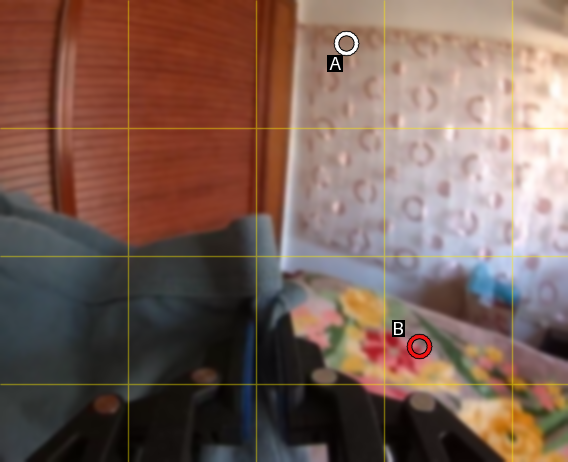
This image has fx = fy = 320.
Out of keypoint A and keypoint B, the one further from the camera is keypoint A.
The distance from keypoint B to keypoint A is 177.8 centimeters.
